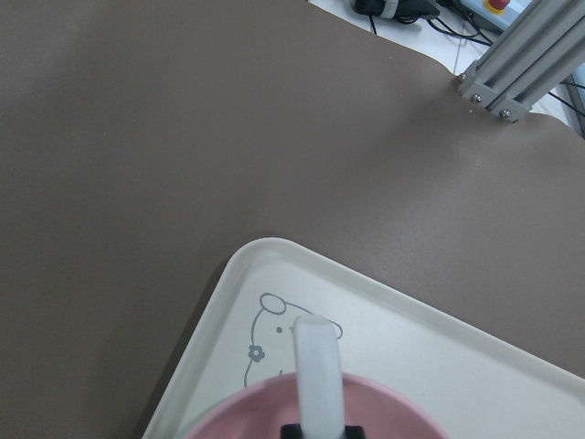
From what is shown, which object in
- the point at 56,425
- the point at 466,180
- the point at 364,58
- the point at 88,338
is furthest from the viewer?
the point at 364,58

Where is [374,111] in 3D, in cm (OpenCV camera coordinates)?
(7.2, -9.9, 37.8)

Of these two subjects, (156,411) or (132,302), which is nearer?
(156,411)

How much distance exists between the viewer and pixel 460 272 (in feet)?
1.09

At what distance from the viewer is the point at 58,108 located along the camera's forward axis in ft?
0.97

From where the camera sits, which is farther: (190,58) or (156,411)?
(190,58)

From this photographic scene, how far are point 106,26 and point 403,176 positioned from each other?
26.8 centimetres

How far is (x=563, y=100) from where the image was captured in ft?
2.03

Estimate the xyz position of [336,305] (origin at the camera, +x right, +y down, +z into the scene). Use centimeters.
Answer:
(3.0, 5.7, 29.1)

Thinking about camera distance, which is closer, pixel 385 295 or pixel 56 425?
pixel 56 425

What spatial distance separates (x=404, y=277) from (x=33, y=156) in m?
0.27

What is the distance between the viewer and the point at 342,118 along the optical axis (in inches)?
14.35

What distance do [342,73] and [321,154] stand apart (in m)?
0.09

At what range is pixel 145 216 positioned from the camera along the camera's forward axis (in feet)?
0.92

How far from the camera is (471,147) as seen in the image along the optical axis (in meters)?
0.39

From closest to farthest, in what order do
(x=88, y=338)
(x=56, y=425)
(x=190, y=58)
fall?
(x=56, y=425), (x=88, y=338), (x=190, y=58)

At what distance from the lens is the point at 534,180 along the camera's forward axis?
1.309 ft

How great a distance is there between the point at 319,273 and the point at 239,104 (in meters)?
0.15

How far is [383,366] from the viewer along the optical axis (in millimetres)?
283

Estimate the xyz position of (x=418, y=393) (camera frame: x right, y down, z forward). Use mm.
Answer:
(83, 114, 282)

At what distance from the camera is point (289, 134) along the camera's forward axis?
0.34 m

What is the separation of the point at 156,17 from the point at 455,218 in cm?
29.9

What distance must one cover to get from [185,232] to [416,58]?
0.959ft
